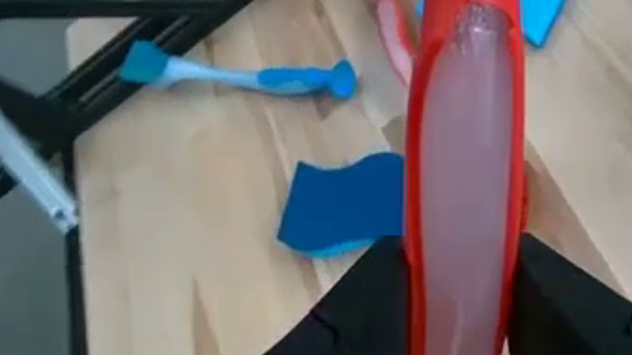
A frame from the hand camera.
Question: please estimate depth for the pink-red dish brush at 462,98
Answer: 8.5 centimeters.

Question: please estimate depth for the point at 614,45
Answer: 36.6 centimeters.

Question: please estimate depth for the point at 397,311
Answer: 7.8 centimeters.

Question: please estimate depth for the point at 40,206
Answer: 64.3 centimeters.

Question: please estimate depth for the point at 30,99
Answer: 64.6 centimeters.

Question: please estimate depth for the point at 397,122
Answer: 44.5 centimeters.

